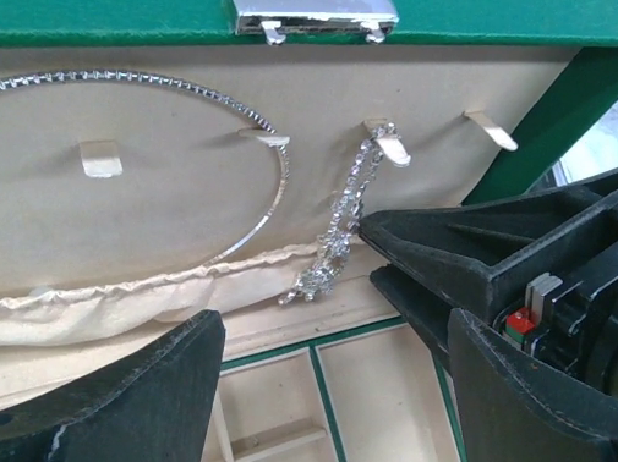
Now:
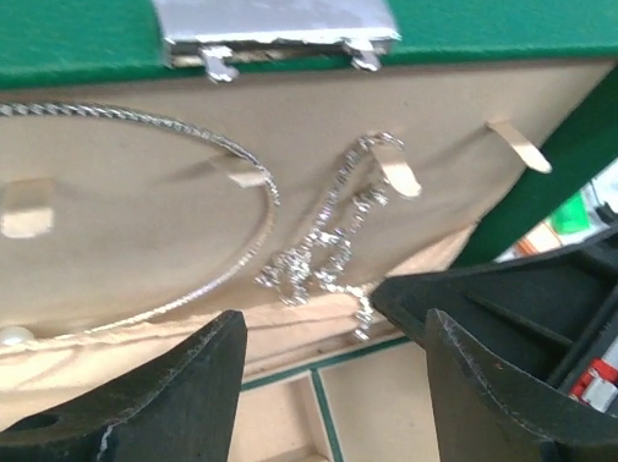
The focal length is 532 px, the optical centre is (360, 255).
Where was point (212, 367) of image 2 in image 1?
on the gripper
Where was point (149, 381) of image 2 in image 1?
on the gripper
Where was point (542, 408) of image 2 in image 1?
on the gripper
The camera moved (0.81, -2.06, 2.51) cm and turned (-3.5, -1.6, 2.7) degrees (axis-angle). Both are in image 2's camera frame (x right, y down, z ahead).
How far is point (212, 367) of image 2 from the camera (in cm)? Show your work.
In image 1: it moves with the camera, so can't triangulate
Depth by eye ≈ 11.2 cm
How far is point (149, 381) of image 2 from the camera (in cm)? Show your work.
In image 1: it moves with the camera, so can't triangulate
Depth by eye ≈ 9.2 cm
